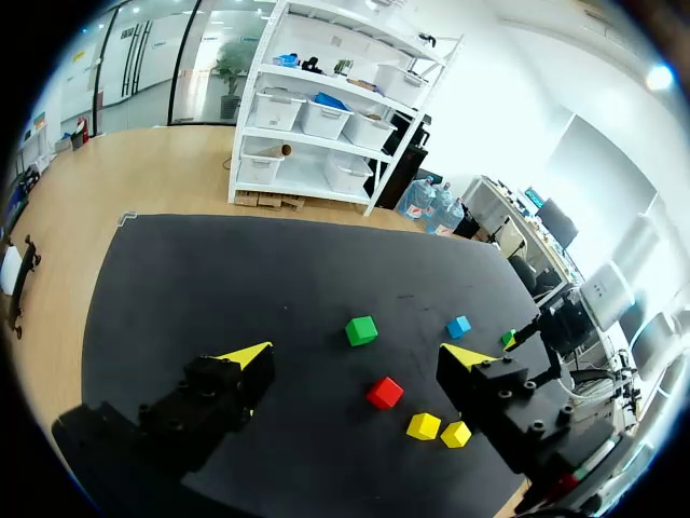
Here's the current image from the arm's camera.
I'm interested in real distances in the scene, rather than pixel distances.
The direct distance between the point at (x=451, y=166) and the point at (x=317, y=106) works out to 1800 millimeters.
Between the point at (x=518, y=171) and the point at (x=301, y=131), the one that comes first in depth is the point at (x=301, y=131).
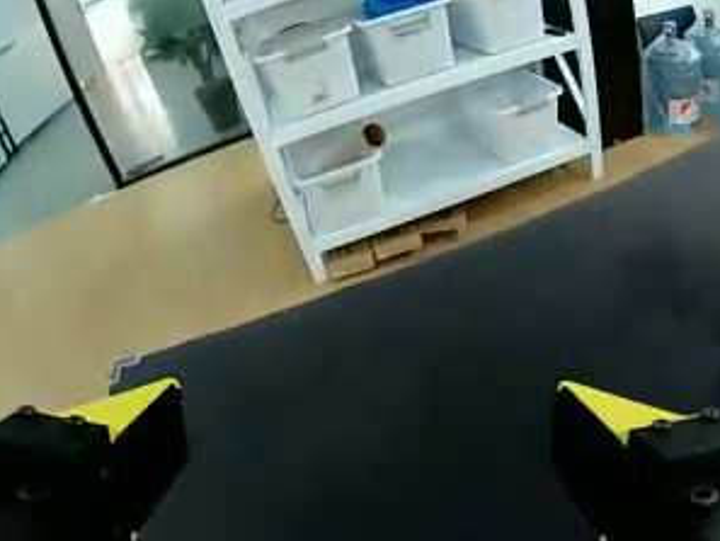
The direct distance between the point at (x=440, y=144) and the point at (x=471, y=348) works out to 1677 millimeters.
Between the point at (x=350, y=234) and the point at (x=471, y=348), the one that comes first in depth is the point at (x=471, y=348).
